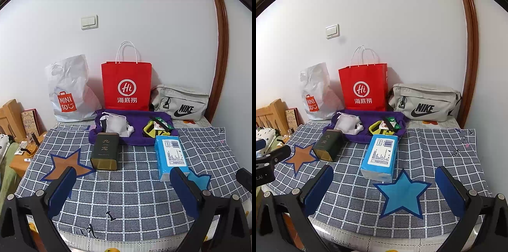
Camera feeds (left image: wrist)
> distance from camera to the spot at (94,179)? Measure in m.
0.332 m
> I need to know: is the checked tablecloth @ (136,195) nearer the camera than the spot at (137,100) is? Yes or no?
yes
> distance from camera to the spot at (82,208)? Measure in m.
0.250 m
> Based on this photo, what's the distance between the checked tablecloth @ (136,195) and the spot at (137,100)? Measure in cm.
43.4 cm
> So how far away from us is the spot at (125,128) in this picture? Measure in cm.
49.5 cm
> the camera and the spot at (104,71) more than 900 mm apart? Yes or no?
no
